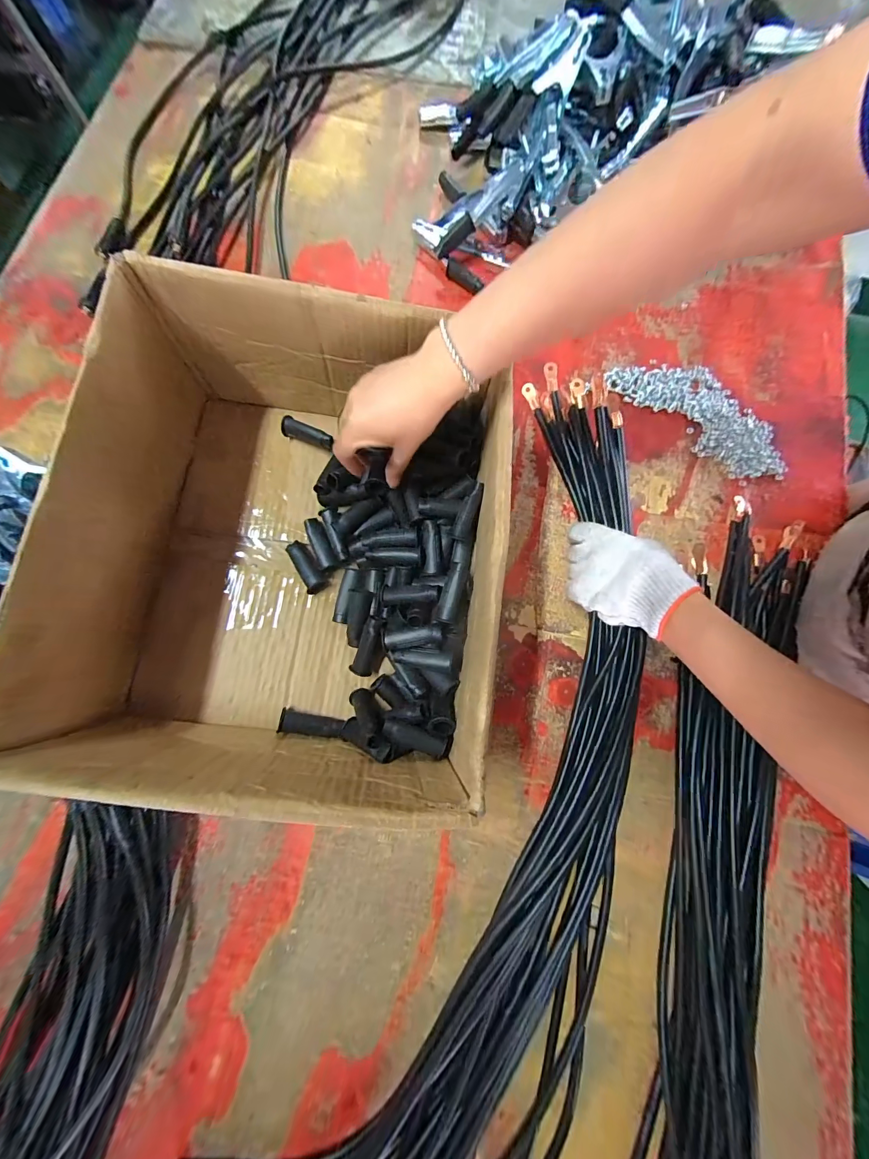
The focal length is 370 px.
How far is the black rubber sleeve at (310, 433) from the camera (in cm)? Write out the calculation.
Edges: (280, 423), (333, 447)
Real span: about 6.6 cm
Span in pixels = sqrt((333 - 280)^2 + (447 - 423)^2) = 58 px
Depth = focal length * real span / span in pixels = 370 * 6.6 / 58 = 42.1 cm
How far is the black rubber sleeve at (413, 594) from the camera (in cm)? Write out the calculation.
Edges: (381, 596), (438, 593)
Real span: about 5.9 cm
Span in pixels = sqrt((438 - 381)^2 + (596 - 593)^2) = 57 px
Depth = focal length * real span / span in pixels = 370 * 5.9 / 57 = 38.3 cm
